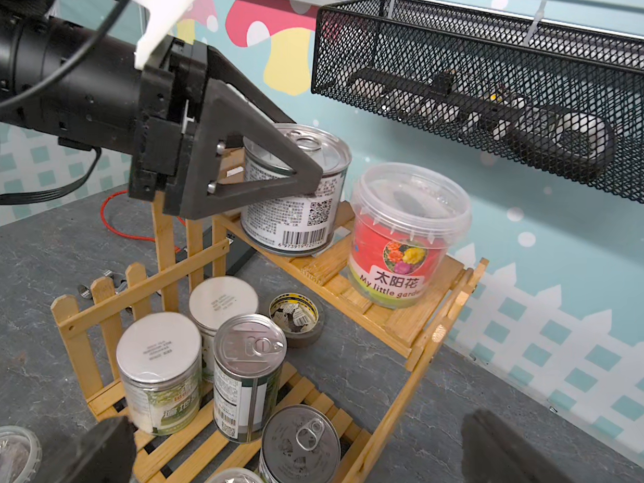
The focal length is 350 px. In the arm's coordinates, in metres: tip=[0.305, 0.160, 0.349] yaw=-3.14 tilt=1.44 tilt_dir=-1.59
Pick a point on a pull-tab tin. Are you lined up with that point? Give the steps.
Pull-tab tin: pixel (291, 211)
Spot straight below the gripper: below the picture
Error right in the picture ≈ -0.003 m
Error up in the picture ≈ 0.155 m
Picture right, in the arm's axes = (cos(yaw), sin(yaw)) = (cos(-3.14), sin(-3.14)) = (-1.000, -0.002)
Picture up, in the arm's axes = (-sin(yaw), cos(yaw)) = (0.002, -1.000)
Move = error right × picture right + error up × picture up = -0.003 × (-1.000, -0.002) + 0.155 × (0.002, -1.000) = (0.003, -0.155) m
Goal = tip + move = (0.305, 0.160) + (0.003, -0.155) = (0.308, 0.005) m
Length of the move = √(0.003² + (-0.155)²) = 0.155 m
Lined up (within 0.02 m)? 0.155 ≥ 0.02, so no
